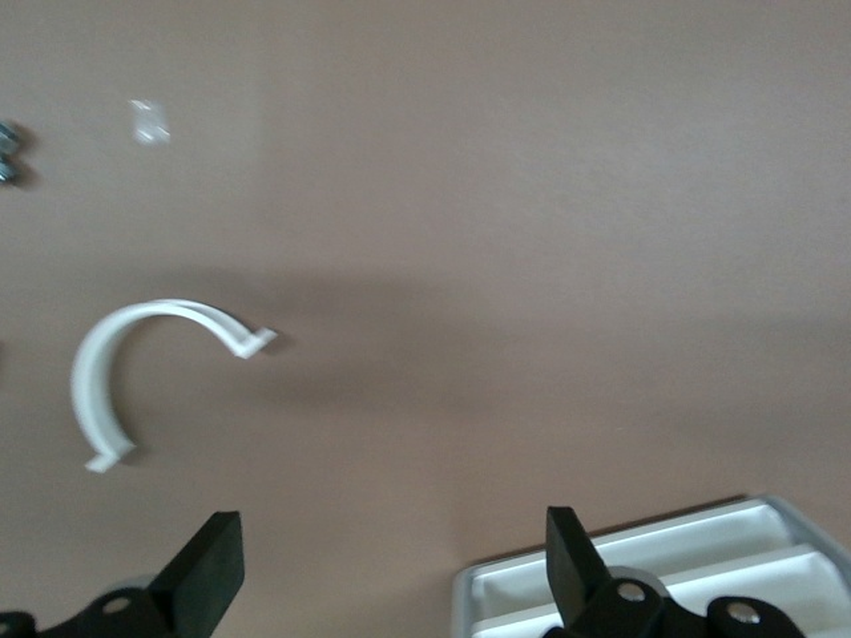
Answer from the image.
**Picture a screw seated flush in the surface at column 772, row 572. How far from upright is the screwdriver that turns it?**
12 degrees

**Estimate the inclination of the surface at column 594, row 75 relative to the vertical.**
90 degrees

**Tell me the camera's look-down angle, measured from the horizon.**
79 degrees

